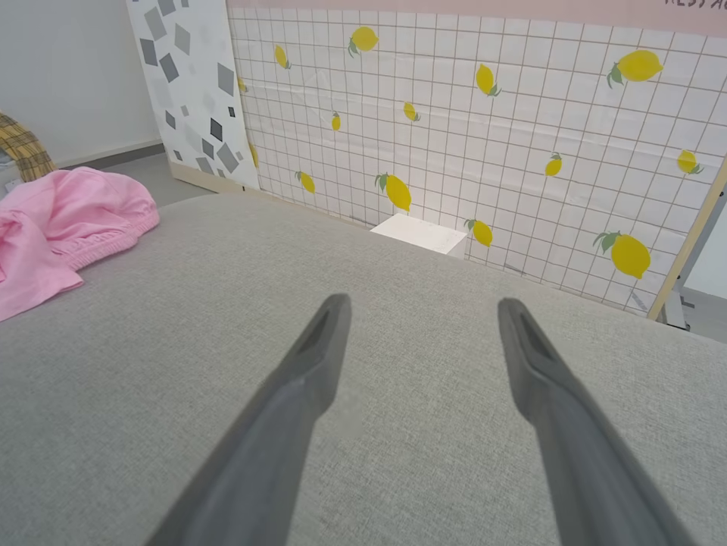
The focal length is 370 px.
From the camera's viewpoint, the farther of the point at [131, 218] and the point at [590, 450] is the point at [131, 218].
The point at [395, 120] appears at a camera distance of 91.3 centimeters.
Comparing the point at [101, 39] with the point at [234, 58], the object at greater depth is the point at [101, 39].
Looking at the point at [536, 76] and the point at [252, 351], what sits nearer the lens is the point at [252, 351].
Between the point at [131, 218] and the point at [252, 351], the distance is 28.0 centimeters.
